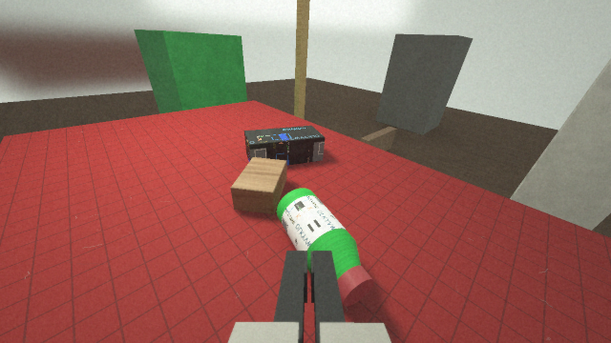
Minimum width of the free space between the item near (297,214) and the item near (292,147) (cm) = 13.1
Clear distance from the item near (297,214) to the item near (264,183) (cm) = 2.2
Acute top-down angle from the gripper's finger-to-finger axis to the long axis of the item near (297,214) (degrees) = 61
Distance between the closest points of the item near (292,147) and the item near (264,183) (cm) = 1.9
